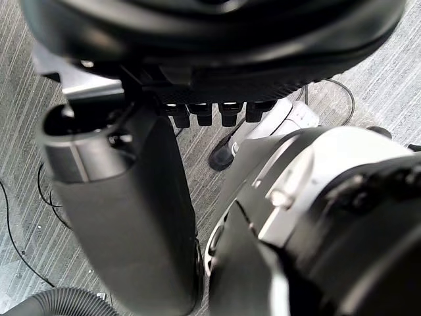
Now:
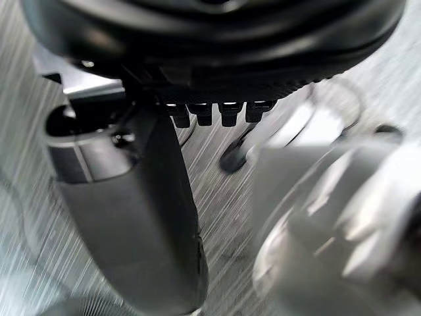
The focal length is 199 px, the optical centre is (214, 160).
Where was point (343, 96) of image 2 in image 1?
[333, 97]
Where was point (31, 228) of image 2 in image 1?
[18, 217]
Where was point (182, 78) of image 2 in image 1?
on the gripper
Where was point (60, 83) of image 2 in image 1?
on the gripper
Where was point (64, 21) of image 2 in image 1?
on the gripper
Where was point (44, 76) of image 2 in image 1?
on the gripper
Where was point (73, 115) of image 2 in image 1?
on the gripper
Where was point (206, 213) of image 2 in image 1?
hidden
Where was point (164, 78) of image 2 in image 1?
on the gripper
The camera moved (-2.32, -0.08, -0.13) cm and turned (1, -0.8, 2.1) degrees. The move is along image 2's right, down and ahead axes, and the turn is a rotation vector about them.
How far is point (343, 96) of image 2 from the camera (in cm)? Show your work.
Match in image 1: (333, 97)
Lens distortion: small
Corrected for the turn = (333, 97) rotated by (-1, 0.8, -2.1) degrees = (334, 96)
Parallax in x = 334 − 343 = -9 px, too small to triangulate
Estimated depth ≈ 55.0 cm
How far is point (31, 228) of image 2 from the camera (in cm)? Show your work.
Match in image 1: (18, 217)
Lens distortion: small
Corrected for the turn = (18, 217) rotated by (-1, 0.8, -2.1) degrees = (25, 227)
Parallax in x = 25 − 31 = -6 px, too small to triangulate
Estimated depth ≈ 77.6 cm
